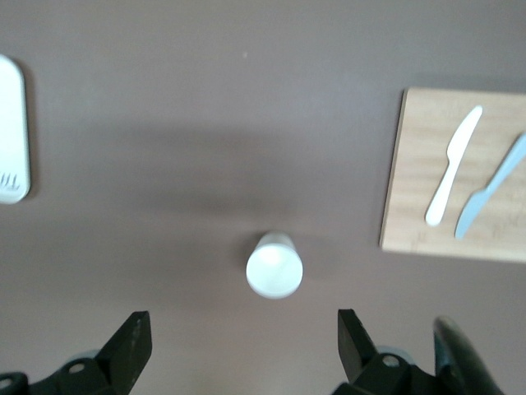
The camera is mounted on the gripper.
how far left-right is the white cup relative to the hand
Answer in meters.
=> Compared with the fingertips, the white cup sits off to the side by 0.027m to the right.
How far is the white cup in front of your fingers, counting only the direction they point in meters?
=> The along-axis distance from the fingertips to the white cup works out to 0.266m.
